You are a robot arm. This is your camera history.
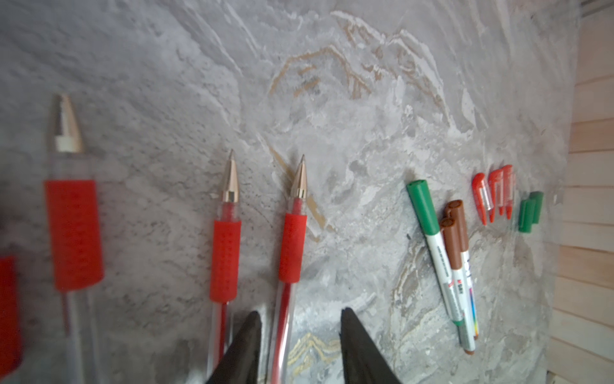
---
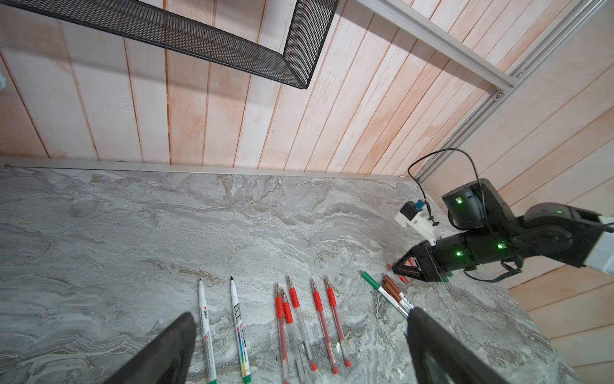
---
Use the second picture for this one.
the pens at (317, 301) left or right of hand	right
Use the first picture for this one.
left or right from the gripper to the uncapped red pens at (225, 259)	left
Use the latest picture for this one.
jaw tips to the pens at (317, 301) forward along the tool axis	20 cm
